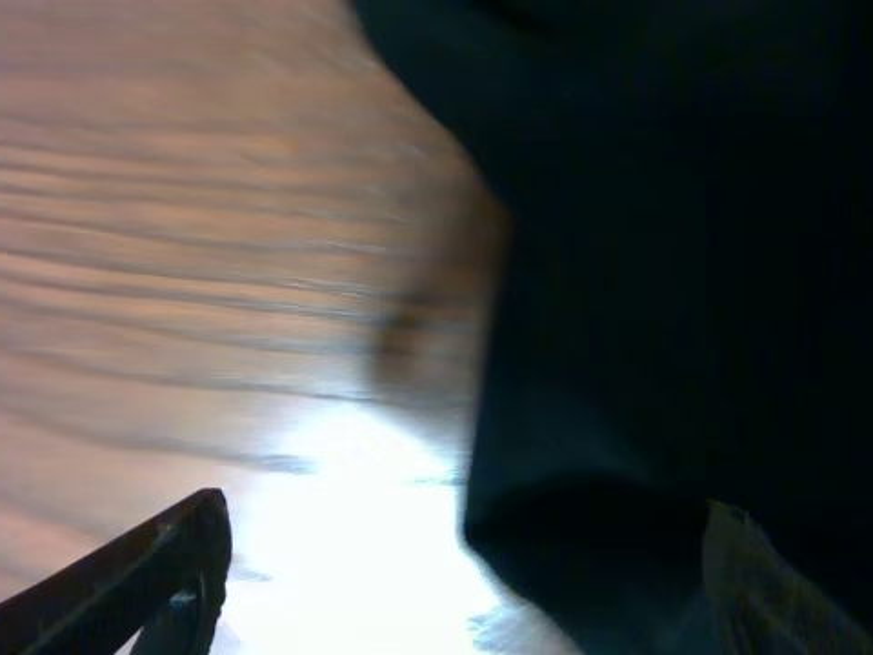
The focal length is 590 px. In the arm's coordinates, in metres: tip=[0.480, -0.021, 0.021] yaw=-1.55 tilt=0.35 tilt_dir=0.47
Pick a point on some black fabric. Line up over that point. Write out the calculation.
Black fabric: at (766, 162)
Spot straight below the gripper: (489, 474)
Offset right in the image ≈ 0.052 m
Offset up in the image ≈ 0.063 m
Image right, in the arm's axes = (cos(yaw), sin(yaw)) = (cos(-1.55), sin(-1.55)) = (0.021, -1.000)
Image up, in the arm's axes = (-sin(yaw), cos(yaw)) = (1.000, 0.021)
Move = offset right * image right + offset up * image up = 0.052 * (0.021, -1.000) + 0.063 * (1.000, 0.021) = (0.064, -0.051) m
Target = tip + move = (0.480, -0.021) + (0.064, -0.051) = (0.544, -0.072) m
Length of the move = sqrt(0.064^2 + (-0.051)^2) = 0.082 m
Already lined up (within 0.02 m)? 0.082 >= 0.02, so no
